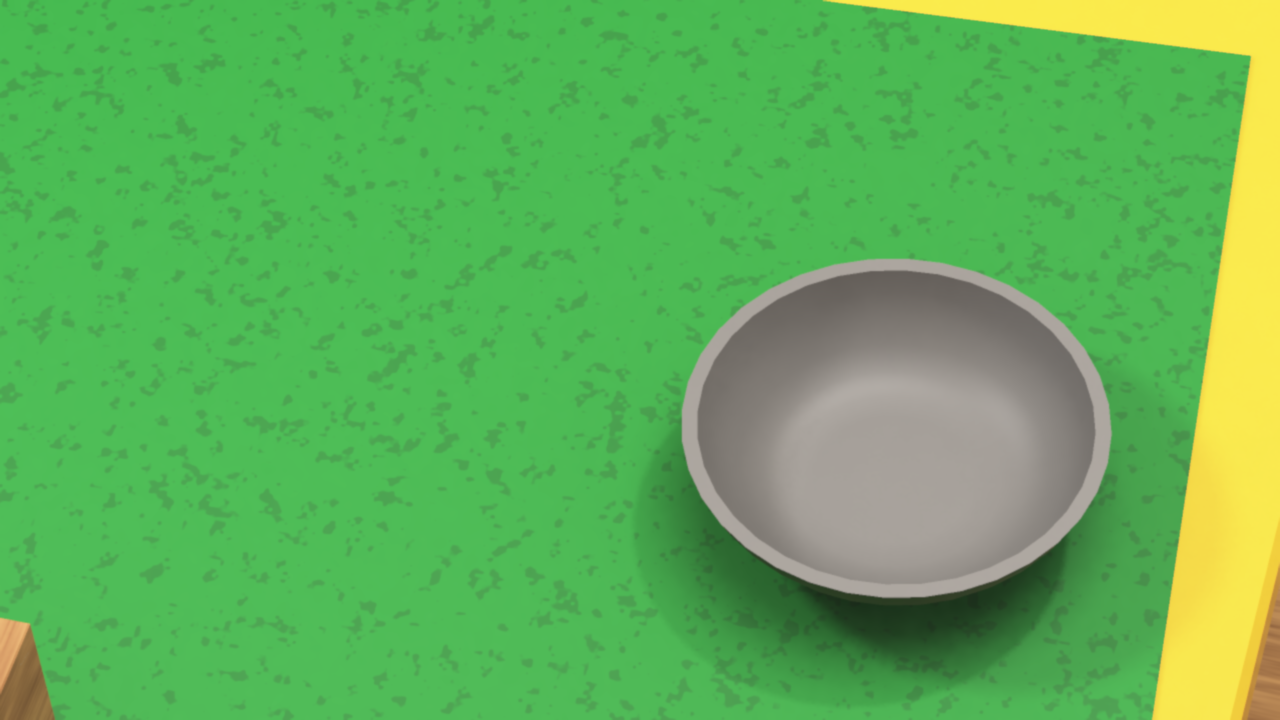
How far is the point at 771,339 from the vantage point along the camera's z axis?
2.514 feet

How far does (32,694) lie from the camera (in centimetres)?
70.9

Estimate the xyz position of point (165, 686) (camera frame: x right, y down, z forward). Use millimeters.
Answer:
(-89, 62, 738)

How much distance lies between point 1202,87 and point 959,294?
92mm

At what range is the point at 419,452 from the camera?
30.36 inches

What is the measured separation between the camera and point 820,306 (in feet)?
2.525

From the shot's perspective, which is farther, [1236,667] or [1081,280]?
[1081,280]

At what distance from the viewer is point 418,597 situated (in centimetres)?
74.9

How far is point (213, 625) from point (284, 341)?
0.230ft

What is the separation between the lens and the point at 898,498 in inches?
29.75

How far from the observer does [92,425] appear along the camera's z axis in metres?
0.778

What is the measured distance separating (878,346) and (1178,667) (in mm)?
90

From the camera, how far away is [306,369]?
785mm

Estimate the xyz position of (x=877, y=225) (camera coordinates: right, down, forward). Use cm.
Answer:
(4.9, -2.8, 80.5)

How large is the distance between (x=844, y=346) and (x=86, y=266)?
0.158m

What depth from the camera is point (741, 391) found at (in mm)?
762

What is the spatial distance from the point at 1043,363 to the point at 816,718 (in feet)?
0.282

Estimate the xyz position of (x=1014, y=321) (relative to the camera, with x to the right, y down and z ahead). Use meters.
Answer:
(0.073, -0.008, 0.764)

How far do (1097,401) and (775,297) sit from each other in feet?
0.218
